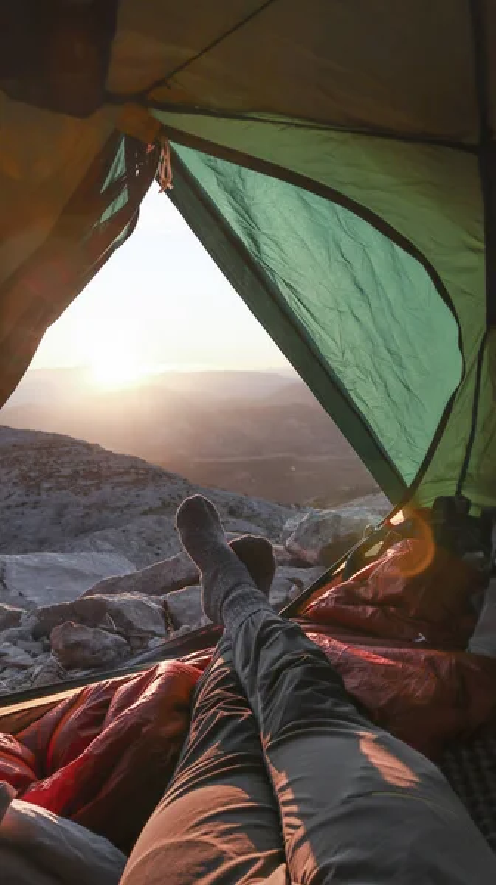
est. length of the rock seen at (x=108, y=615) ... 0.35 m
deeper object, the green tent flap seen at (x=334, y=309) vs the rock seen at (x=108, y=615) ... the rock
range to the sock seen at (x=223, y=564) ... 1.94 m
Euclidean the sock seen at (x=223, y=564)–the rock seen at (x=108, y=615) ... 0.58 m
